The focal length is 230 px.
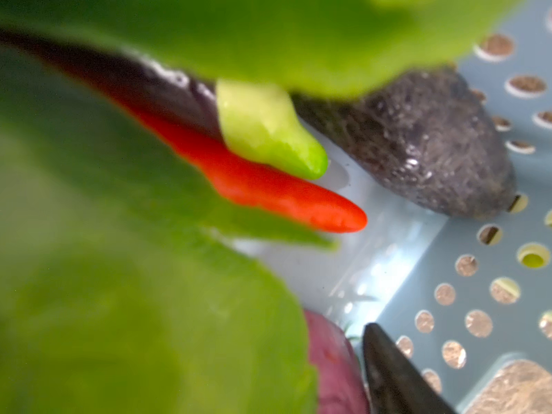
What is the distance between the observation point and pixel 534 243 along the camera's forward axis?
0.076 meters

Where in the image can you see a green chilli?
(269,136)

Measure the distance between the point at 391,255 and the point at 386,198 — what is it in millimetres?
28

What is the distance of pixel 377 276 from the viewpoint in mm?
114

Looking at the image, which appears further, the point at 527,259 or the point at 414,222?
the point at 414,222

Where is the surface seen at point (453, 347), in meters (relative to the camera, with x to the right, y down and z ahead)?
(0.070, 0.051, 0.085)

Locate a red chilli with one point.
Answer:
(284, 197)

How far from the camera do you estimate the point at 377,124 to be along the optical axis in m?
0.063

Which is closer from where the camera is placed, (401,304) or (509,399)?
(401,304)

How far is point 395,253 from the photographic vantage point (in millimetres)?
111

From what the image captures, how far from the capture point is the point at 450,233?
4.08 inches

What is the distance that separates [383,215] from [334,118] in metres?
0.057

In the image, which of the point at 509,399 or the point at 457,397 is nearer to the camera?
the point at 457,397

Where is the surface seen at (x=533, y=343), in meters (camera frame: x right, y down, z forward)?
(0.081, 0.040, 0.067)

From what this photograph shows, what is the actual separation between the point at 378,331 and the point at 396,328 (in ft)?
0.118

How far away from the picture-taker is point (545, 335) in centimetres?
6.5

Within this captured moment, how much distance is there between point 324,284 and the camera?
11.2cm

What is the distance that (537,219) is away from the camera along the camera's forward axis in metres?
0.077

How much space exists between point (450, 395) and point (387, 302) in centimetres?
4.2
